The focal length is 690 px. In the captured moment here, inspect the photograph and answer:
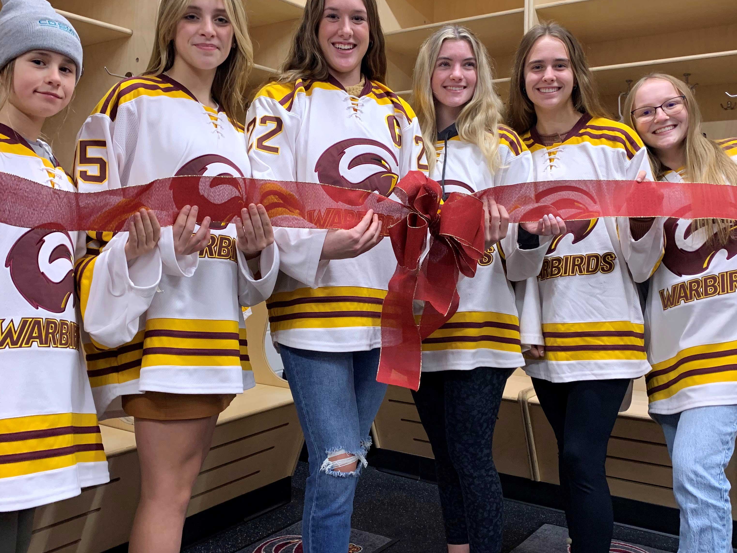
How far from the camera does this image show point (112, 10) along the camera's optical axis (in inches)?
112

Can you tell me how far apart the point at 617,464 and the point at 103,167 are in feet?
7.32

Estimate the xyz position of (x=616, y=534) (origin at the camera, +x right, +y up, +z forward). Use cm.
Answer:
(97, -101, 270)

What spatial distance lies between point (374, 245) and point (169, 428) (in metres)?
0.62

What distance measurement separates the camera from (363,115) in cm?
175

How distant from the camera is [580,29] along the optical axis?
3518mm

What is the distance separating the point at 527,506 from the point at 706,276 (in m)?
1.60

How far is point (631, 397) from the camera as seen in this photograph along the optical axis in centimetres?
234

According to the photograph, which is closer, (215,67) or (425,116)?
(215,67)

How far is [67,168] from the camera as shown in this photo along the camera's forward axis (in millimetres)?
2873

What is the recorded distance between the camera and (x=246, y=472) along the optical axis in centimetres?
280

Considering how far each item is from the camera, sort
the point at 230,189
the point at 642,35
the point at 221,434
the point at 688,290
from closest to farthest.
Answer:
the point at 230,189 < the point at 688,290 < the point at 221,434 < the point at 642,35

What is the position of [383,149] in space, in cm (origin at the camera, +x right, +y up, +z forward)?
(4, 32, 174)

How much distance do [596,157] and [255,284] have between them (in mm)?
990

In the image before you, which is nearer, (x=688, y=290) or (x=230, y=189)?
(x=230, y=189)

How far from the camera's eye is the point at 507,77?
3982mm

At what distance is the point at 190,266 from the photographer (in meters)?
1.50

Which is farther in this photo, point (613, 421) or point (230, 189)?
point (613, 421)

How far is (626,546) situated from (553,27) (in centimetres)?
187

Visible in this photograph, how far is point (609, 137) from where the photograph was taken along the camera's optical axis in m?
1.88

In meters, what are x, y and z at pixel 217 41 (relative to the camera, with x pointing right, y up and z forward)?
(-0.36, 0.57, 1.65)

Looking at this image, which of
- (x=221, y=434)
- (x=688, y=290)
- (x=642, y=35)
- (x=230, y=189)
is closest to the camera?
(x=230, y=189)

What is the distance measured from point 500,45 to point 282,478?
2628 millimetres
